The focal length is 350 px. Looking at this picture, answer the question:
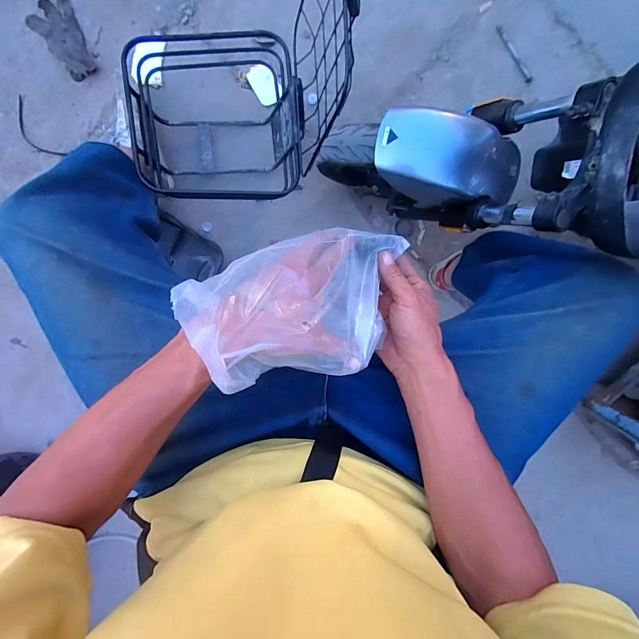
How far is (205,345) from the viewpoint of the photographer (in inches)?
9.69

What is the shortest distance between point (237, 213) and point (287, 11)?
0.451 meters

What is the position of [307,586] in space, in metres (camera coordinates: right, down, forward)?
(-0.008, 0.170, 0.224)

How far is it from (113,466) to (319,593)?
189 millimetres

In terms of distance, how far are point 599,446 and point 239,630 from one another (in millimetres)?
1190

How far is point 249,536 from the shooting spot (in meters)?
0.249

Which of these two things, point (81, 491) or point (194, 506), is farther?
point (194, 506)

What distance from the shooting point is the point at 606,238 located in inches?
15.49

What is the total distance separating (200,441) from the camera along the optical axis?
1.299ft

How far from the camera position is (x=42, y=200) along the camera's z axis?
1.431 ft

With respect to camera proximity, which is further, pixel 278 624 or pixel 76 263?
pixel 76 263

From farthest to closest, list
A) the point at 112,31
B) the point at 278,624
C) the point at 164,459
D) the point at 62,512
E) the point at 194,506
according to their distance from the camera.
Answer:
the point at 112,31, the point at 164,459, the point at 194,506, the point at 62,512, the point at 278,624

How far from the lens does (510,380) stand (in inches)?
16.16

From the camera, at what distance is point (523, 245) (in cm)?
68.2

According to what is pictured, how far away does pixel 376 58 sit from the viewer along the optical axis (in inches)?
31.95

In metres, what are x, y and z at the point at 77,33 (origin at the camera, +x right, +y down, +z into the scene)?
(-0.542, -0.641, 0.786)

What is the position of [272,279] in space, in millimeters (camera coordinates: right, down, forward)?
(-41, -35, 306)

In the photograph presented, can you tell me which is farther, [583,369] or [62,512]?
[583,369]

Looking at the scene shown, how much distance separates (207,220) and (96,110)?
35.1 cm

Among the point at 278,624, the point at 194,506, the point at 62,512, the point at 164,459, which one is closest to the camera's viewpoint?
the point at 278,624

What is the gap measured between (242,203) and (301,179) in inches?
6.25

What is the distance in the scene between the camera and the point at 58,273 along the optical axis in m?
0.403

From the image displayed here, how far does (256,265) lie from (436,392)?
0.718 ft
